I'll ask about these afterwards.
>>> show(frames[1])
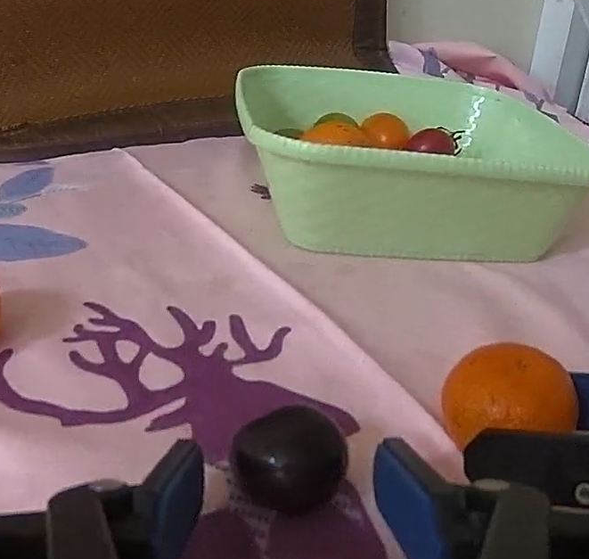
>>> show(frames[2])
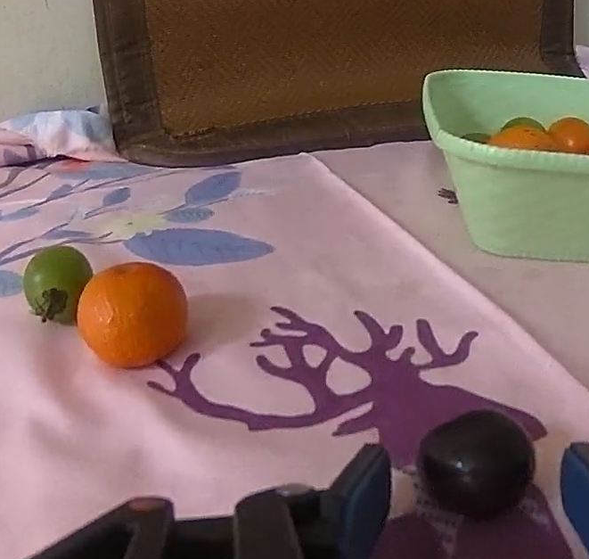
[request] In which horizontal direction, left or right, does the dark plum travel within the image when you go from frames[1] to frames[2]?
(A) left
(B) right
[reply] B
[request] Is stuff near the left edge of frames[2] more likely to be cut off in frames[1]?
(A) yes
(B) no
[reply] A
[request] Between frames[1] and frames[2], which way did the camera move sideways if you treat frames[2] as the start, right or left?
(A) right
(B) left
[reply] A
